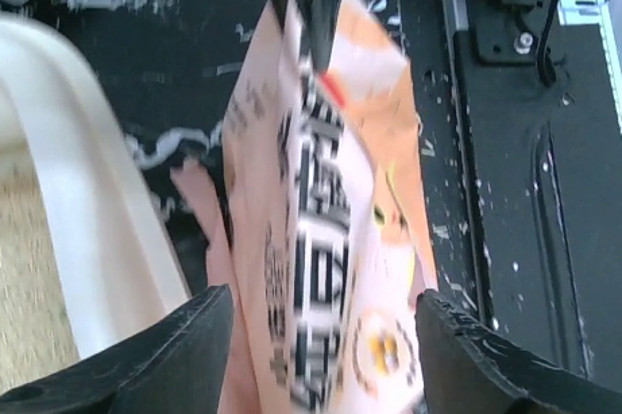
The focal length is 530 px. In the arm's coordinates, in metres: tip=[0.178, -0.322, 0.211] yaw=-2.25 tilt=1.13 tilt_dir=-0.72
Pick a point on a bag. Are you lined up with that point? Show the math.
Bag: at (331, 248)
Going straight down, the gripper lands at: (314, 313)
Error right in the picture ≈ 0.006 m
Error up in the picture ≈ 0.023 m
Picture right, in the arm's axes = (cos(yaw), sin(yaw)) = (cos(-2.25), sin(-2.25)) = (-0.628, -0.778)
Picture up, in the arm's axes = (-sin(yaw), cos(yaw)) = (0.778, -0.628)
Move = error right · picture right + error up · picture up = 0.006 · (-0.628, -0.778) + 0.023 · (0.778, -0.628) = (0.014, -0.019) m
Target = tip + move = (0.178, -0.322) + (0.014, -0.019) = (0.192, -0.341) m
Length of the move = √(0.014² + (-0.019)²) = 0.024 m
Lined up (within 0.02 m)? 0.024 ≥ 0.02, so no
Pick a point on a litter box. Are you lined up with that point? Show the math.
Litter box: at (31, 236)
Going straight down, the gripper lands at: (314, 313)
Error right in the picture ≈ -0.167 m
Error up in the picture ≈ 0.062 m
Picture right, in the arm's axes = (cos(yaw), sin(yaw)) = (cos(-2.25), sin(-2.25)) = (-0.628, -0.778)
Picture up, in the arm's axes = (-sin(yaw), cos(yaw)) = (0.778, -0.628)
Move = error right · picture right + error up · picture up = -0.167 · (-0.628, -0.778) + 0.062 · (0.778, -0.628) = (0.153, 0.091) m
Target = tip + move = (0.178, -0.322) + (0.153, 0.091) = (0.331, -0.231) m
Length of the move = √(0.153² + 0.091²) = 0.178 m
Lined up (within 0.02 m)? 0.178 ≥ 0.02, so no
